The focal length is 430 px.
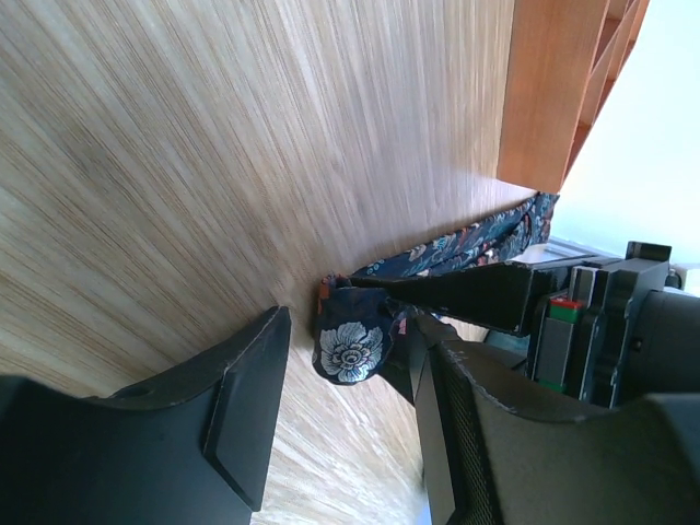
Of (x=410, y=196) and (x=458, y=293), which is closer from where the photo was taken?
(x=458, y=293)

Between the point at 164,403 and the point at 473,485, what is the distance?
0.170 ft

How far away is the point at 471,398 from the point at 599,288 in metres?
0.074

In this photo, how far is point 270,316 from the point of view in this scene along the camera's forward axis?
0.124 m

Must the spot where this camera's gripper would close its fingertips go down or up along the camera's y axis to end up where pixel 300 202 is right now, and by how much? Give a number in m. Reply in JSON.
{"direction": "up", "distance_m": 0.037}

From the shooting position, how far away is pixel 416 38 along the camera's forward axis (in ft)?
0.546

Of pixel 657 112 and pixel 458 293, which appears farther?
pixel 657 112

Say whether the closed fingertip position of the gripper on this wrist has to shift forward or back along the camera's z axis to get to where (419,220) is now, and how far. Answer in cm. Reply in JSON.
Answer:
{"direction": "forward", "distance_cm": 8.4}

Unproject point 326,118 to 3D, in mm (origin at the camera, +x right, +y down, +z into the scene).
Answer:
(-8, -46, 137)

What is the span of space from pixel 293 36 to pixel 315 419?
16.5cm

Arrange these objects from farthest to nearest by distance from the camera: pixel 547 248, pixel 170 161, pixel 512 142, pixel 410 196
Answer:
1. pixel 547 248
2. pixel 512 142
3. pixel 410 196
4. pixel 170 161

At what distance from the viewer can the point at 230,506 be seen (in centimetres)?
8.3

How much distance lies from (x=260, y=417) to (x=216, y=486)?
3.3 cm

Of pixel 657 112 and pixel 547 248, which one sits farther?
pixel 547 248

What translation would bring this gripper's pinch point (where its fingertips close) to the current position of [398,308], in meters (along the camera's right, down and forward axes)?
(0.020, -0.001, 0.010)

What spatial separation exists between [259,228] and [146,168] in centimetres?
4.2

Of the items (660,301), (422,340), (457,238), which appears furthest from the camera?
(457,238)

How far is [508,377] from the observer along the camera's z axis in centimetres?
8.4

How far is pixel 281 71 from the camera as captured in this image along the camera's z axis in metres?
0.114

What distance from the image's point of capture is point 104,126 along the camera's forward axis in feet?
0.267

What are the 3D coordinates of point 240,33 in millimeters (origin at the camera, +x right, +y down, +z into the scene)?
(-26, -54, 99)

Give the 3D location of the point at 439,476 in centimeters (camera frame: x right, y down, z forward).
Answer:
(1.9, 4.8, 9.5)

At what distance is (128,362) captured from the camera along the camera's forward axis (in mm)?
105

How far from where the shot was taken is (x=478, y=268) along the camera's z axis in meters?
0.140

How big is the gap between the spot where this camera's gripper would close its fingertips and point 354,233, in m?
0.041

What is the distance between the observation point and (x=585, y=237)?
2.698 feet

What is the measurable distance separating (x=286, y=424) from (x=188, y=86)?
0.141 metres
